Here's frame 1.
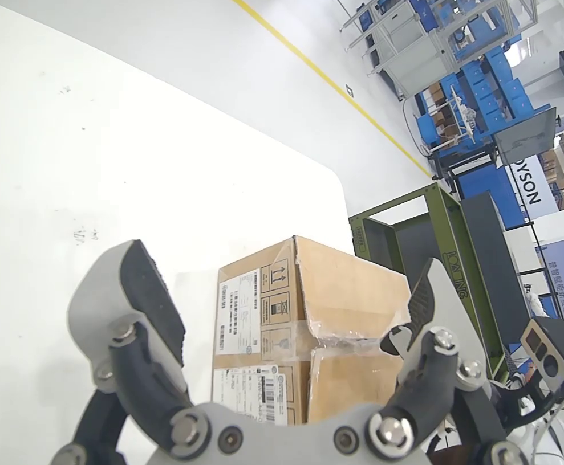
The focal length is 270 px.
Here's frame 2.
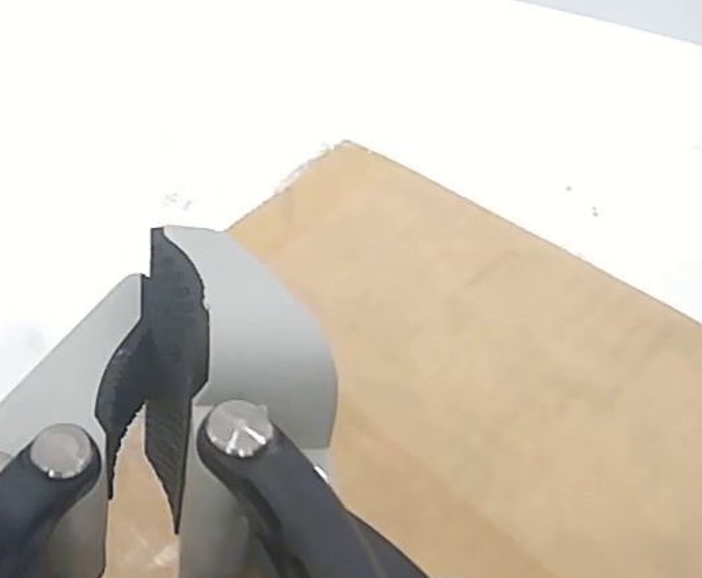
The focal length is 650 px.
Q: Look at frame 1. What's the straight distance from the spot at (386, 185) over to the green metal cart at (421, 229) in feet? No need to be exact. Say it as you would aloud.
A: six feet
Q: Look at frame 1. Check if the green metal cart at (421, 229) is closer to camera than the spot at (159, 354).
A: nope
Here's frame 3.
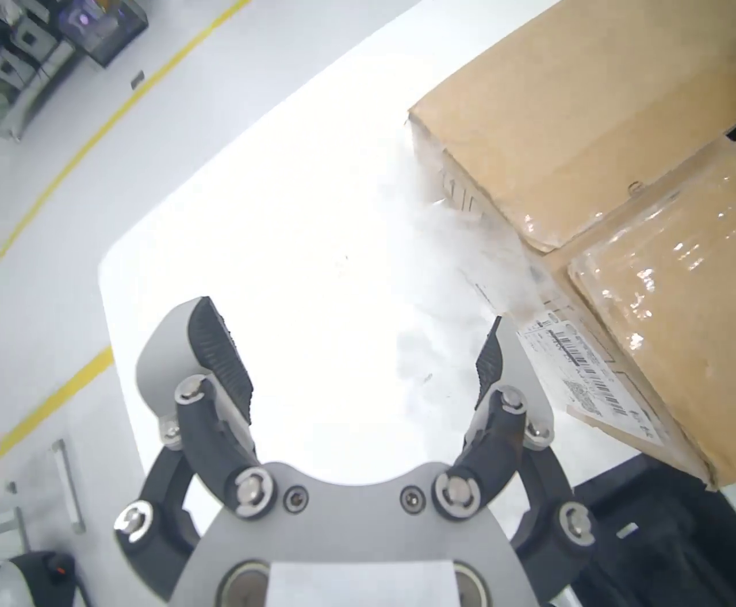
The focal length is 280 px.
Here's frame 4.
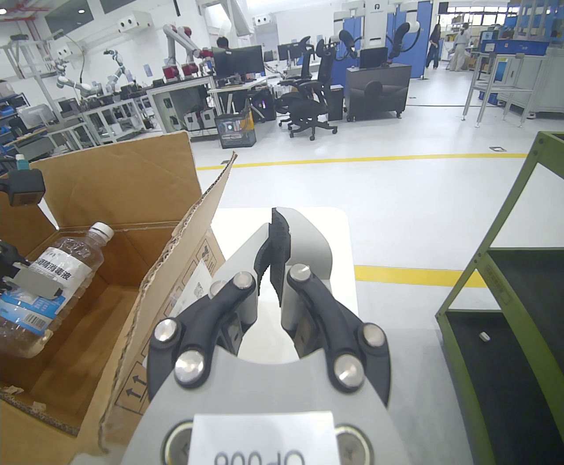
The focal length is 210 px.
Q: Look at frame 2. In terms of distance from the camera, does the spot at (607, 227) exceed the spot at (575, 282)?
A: yep
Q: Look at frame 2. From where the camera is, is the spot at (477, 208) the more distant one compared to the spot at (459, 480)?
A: yep
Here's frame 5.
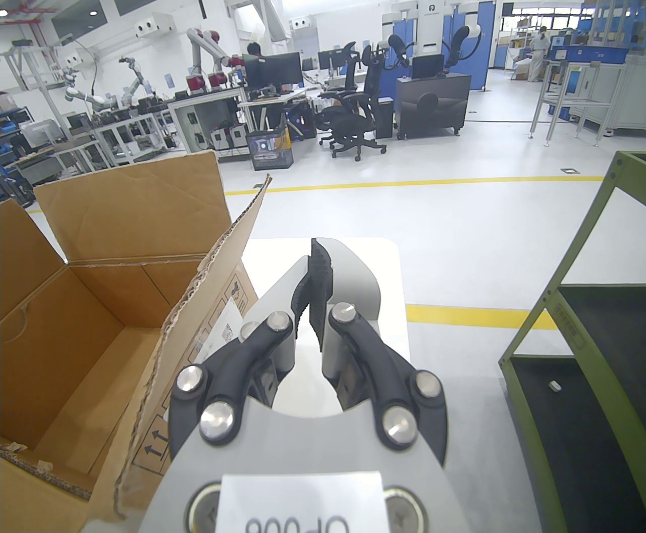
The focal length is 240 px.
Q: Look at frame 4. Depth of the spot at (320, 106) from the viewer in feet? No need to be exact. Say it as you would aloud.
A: nine feet
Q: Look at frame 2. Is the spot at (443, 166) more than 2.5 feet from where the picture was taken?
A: nope
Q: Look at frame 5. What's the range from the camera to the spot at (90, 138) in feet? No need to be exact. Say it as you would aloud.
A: twelve feet
